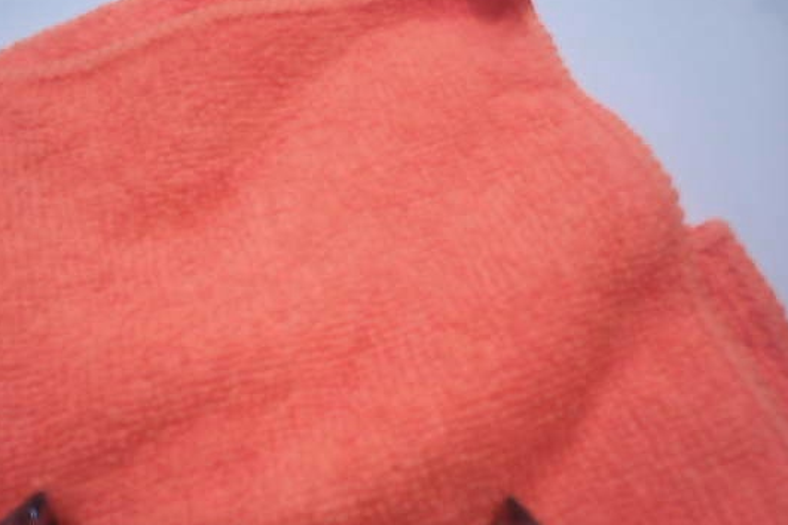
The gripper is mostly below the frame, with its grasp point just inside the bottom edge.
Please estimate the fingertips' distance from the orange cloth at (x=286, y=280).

approx. 39 millimetres

